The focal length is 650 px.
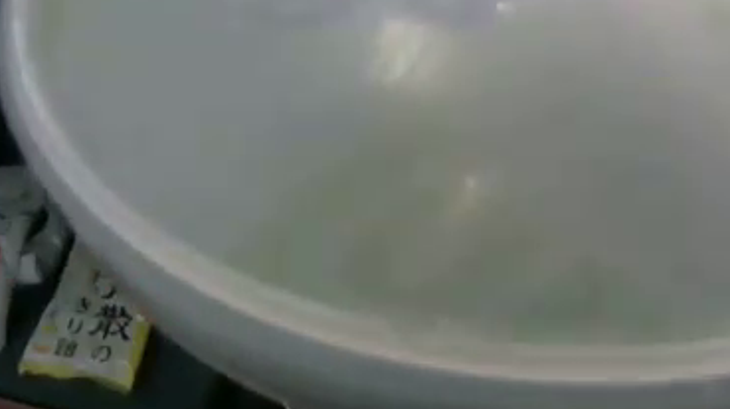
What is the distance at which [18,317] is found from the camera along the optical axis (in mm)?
659

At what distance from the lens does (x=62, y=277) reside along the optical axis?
643mm

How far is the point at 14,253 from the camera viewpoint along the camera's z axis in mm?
671

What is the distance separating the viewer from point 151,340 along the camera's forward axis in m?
0.601

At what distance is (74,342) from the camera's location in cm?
59.5

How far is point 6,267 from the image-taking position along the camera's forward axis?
0.664m

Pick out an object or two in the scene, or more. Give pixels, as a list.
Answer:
- chips can (505,161)

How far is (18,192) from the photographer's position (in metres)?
0.716
